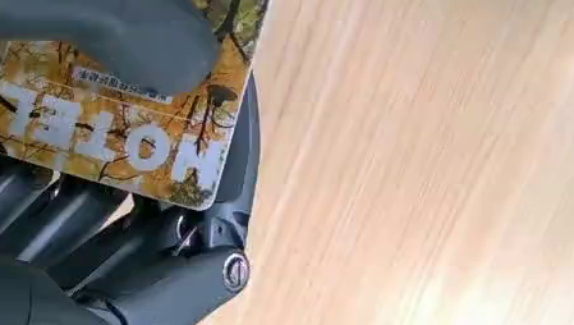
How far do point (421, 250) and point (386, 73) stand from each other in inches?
3.77

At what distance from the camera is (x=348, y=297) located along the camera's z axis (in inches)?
10.13

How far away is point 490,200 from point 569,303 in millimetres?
135

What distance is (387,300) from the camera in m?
0.28

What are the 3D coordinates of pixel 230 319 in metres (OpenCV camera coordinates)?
(-0.023, 0.062, 0.221)

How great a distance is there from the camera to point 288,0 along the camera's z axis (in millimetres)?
186

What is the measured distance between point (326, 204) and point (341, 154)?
0.070 ft

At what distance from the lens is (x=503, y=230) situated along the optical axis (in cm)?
31.1

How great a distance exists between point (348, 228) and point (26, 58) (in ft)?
0.52

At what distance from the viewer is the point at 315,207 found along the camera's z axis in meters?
0.23

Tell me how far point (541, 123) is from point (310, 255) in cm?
14.8

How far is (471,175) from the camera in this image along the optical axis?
280mm

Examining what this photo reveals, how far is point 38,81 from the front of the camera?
0.379ft

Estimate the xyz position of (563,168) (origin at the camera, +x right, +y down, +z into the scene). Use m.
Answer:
(0.148, 0.003, 0.327)

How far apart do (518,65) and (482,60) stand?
0.03m

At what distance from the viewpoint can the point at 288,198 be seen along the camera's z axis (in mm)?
216

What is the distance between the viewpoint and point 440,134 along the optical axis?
25.7 centimetres

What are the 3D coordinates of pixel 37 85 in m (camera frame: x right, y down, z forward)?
(-0.055, -0.017, 0.116)
